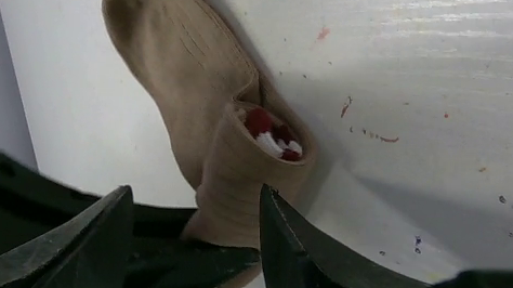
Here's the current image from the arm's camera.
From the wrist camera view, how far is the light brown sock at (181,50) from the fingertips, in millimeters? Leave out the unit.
98
